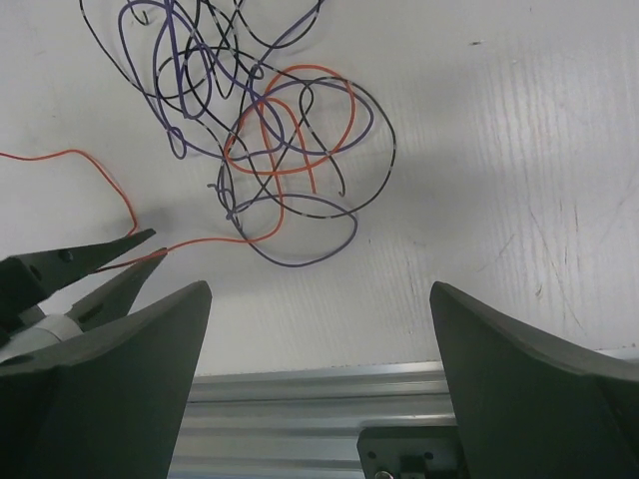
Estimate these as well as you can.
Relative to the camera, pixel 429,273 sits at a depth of 23.9 cm.
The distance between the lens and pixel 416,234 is 23.5 cm.
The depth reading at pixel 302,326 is 27.7 cm.
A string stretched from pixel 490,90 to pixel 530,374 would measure 17.1 cm.
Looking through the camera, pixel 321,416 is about 29.5 cm away.
